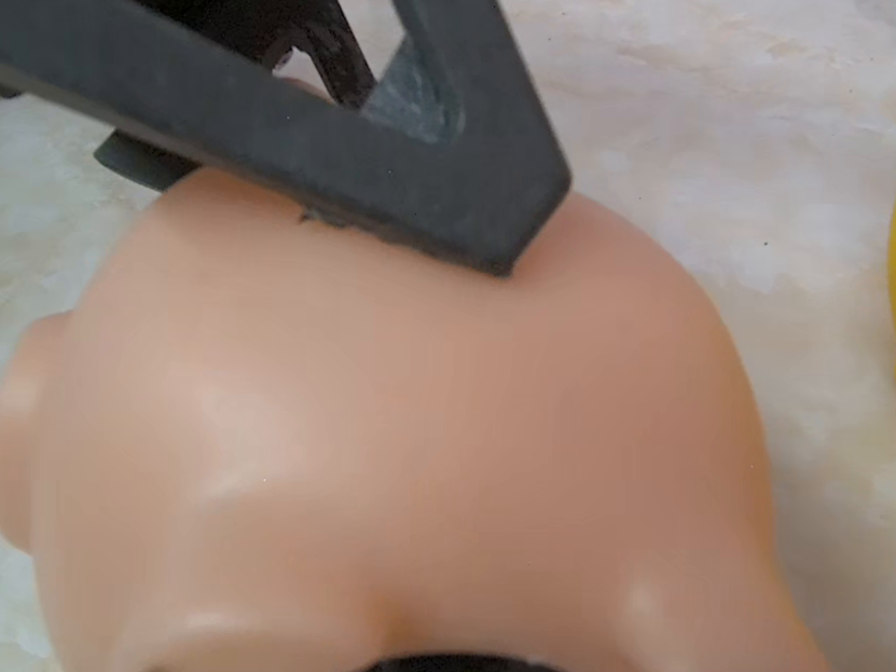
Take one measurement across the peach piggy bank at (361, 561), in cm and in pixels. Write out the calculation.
Physical span: about 9.1 cm
Edge pixels: (56, 648), (763, 447)
Span in the image = sqrt((763 - 56)^2 + (648 - 447)^2) = 735 px
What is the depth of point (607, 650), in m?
0.081
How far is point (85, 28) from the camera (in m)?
0.070
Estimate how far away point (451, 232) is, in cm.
8.5
